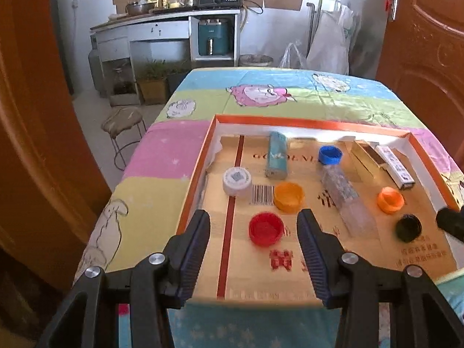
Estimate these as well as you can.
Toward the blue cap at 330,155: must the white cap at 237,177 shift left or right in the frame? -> right
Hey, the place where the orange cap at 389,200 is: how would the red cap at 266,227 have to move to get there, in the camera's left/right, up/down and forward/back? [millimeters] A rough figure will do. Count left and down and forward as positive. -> -135, -14, 18
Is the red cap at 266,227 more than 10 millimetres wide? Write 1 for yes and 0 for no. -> 1
